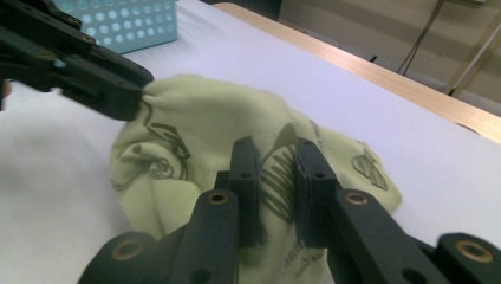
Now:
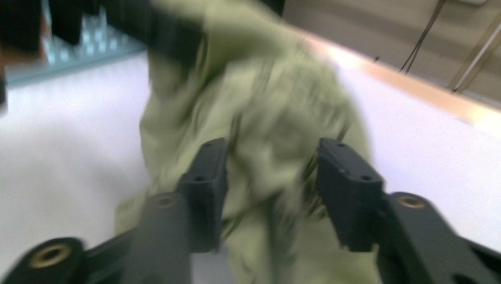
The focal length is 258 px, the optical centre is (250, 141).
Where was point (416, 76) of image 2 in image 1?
[415, 75]
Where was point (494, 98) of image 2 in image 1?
[493, 99]
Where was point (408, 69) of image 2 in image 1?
[407, 67]
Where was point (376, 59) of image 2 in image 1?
[374, 58]
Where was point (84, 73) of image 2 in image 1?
hidden
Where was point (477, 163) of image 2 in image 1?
[478, 174]
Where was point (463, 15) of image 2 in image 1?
[464, 14]
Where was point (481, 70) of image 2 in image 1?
[480, 70]
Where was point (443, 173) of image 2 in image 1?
[442, 184]
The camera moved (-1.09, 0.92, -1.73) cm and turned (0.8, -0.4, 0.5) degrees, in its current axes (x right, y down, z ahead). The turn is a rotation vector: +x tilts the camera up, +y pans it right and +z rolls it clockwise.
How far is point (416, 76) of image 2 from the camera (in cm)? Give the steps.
Match in image 1: (415, 75)
Lens distortion: small
Without the rotation = (415, 75) rotated by (-0.8, 0.4, -0.5) degrees = (416, 77)
Disparity in y = 77 - 76 = 1 px, too small to triangulate
Depth: about 126.7 cm
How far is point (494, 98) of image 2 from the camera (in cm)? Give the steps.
Match in image 1: (493, 99)
Lens distortion: small
Without the rotation = (493, 99) rotated by (-0.8, 0.4, -0.5) degrees = (496, 100)
Disparity in x = 496 - 494 = 2 px, too small to triangulate
Depth: about 112.1 cm
